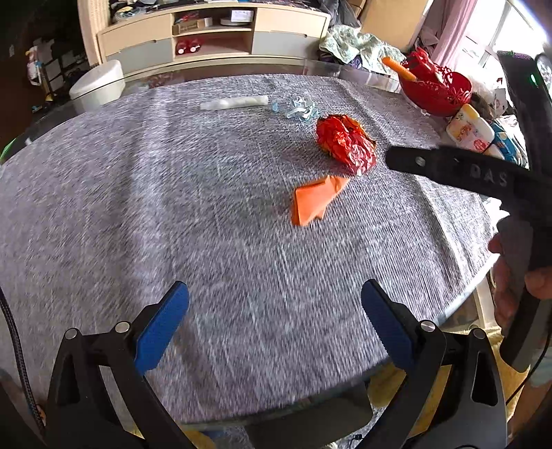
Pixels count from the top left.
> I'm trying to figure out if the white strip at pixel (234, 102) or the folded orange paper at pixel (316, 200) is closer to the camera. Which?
The folded orange paper
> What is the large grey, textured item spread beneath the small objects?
It is a grey cloth covering the table.
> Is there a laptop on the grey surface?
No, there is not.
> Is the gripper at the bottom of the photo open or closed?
The gripper is open.
